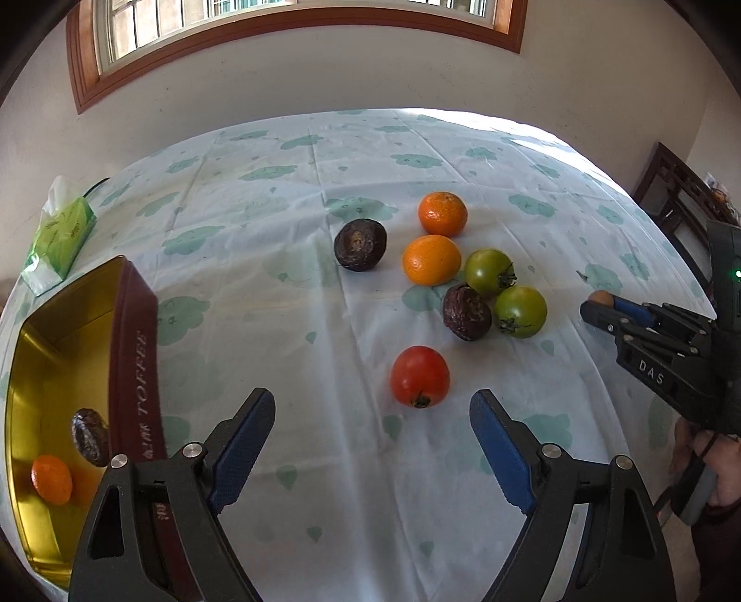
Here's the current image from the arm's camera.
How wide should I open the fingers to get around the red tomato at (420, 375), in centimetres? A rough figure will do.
3 centimetres
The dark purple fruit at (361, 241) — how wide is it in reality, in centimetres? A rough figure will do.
4 centimetres
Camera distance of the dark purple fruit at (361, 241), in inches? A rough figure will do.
8 inches
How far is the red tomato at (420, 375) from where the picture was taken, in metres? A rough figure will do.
0.13 metres
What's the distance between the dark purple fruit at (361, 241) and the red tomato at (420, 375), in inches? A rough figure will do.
4 inches
